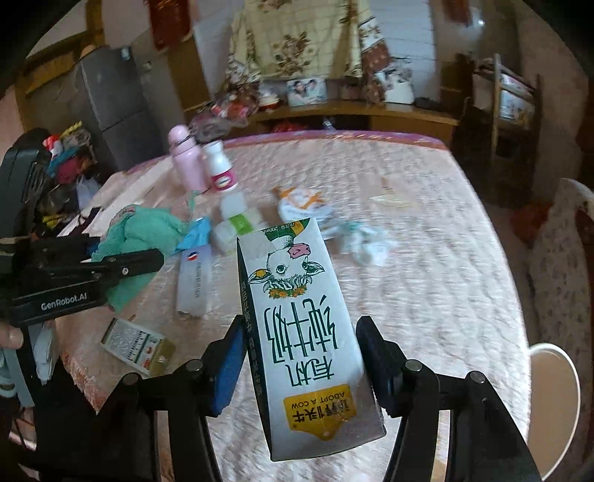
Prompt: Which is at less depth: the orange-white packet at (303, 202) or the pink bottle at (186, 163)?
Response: orange-white packet

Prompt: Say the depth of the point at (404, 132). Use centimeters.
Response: 108.3

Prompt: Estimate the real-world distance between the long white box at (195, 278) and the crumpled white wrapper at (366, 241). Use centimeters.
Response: 21.0

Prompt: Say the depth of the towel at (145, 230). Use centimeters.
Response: 14.1

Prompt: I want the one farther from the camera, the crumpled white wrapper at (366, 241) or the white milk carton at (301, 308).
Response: crumpled white wrapper

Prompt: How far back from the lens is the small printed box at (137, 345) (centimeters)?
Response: 19.6

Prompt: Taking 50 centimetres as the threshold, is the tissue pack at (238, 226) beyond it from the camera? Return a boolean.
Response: False

